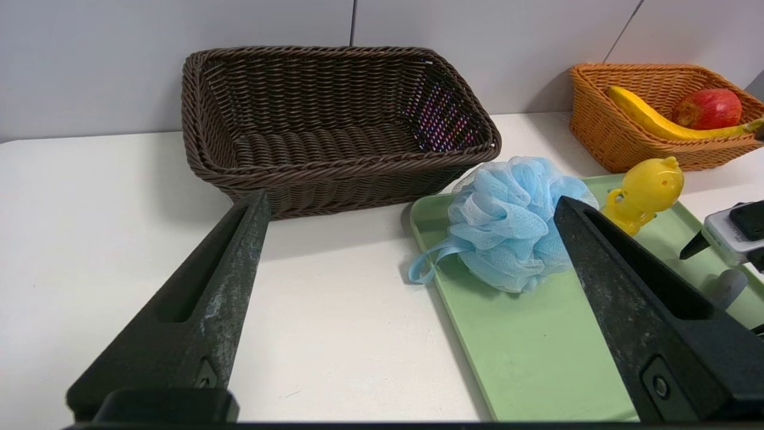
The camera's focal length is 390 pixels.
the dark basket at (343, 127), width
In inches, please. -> About 7.5 inches.
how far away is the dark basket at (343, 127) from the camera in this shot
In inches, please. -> About 19.8 inches.
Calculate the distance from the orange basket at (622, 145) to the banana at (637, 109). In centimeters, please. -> About 12.1 centimeters.
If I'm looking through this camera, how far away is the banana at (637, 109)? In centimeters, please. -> About 57.6 centimeters.
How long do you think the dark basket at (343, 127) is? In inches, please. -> About 11.6 inches.
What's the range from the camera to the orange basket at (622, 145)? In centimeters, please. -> About 50.5 centimeters.
